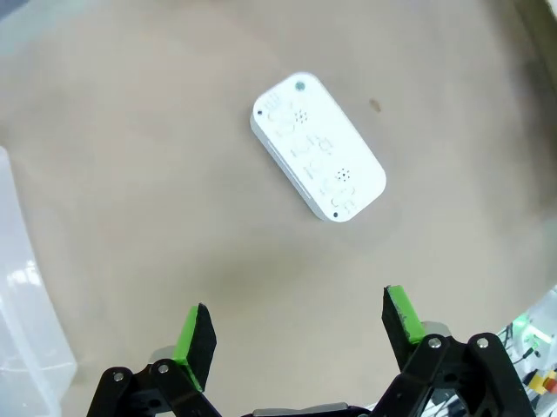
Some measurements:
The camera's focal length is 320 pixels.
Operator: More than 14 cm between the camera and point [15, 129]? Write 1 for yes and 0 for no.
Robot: 1
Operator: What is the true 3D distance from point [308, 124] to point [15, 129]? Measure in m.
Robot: 0.34 m.
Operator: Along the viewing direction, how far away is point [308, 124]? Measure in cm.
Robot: 27 cm.
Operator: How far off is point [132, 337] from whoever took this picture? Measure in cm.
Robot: 31 cm.
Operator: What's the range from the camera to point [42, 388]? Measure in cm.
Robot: 20 cm.
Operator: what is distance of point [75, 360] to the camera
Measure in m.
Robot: 0.30 m.
